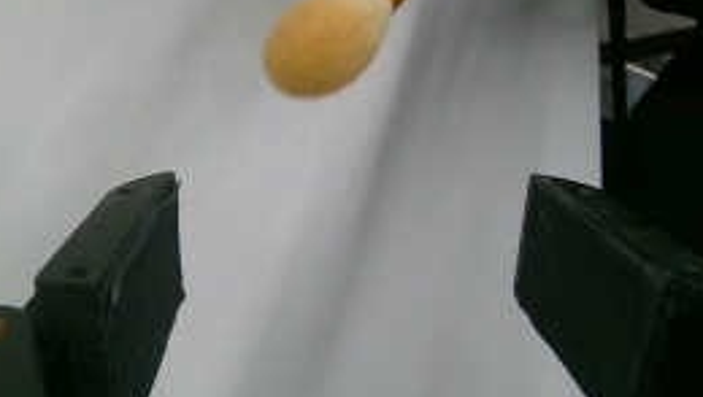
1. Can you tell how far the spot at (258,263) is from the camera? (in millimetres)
234 millimetres
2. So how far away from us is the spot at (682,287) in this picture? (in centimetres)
7.3 centimetres
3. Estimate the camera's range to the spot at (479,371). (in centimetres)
24.4 centimetres
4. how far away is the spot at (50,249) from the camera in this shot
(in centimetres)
20.9 centimetres
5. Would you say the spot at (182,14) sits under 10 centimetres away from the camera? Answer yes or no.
No
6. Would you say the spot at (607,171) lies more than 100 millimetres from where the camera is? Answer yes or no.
Yes
